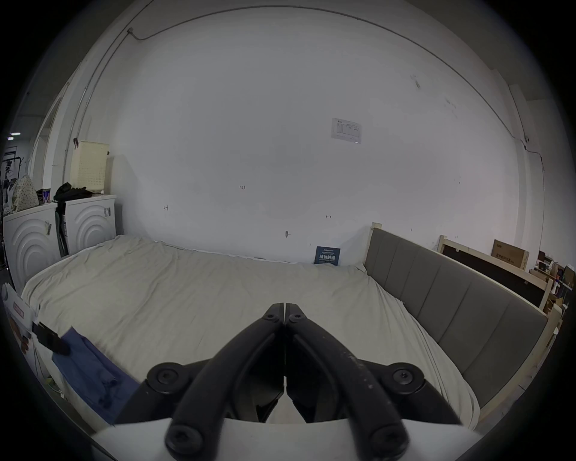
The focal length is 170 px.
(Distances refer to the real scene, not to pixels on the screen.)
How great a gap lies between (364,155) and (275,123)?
2.182 feet

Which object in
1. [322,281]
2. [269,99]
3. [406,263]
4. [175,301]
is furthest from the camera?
[269,99]

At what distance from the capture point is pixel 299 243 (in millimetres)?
1181

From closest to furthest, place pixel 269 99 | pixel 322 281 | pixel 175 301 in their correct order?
pixel 175 301, pixel 322 281, pixel 269 99

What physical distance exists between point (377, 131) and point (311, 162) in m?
0.589

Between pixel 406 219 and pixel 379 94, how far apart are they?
3.456 ft

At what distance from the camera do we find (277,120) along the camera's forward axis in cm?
101.2

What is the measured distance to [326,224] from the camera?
1158 mm

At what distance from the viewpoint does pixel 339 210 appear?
44.87 inches

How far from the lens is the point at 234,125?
3.316ft

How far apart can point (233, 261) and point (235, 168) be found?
615 millimetres

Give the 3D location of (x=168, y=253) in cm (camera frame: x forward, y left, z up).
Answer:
(90.6, 76.0, -14.4)

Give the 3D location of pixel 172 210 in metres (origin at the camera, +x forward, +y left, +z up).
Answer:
(1.123, 0.896, 0.159)

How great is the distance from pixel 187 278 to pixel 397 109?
72.88 inches

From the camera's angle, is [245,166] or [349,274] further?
[245,166]

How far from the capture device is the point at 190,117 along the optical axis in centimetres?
97.8

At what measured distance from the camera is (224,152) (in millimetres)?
1050

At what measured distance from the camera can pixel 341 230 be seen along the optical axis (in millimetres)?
1165

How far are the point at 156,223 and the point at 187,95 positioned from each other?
1088 millimetres

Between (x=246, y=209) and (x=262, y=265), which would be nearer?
(x=262, y=265)

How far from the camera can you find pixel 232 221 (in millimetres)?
1144

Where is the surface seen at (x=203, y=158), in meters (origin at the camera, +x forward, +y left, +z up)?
(1.053, 0.605, 0.522)

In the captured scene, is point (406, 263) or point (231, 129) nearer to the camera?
point (406, 263)
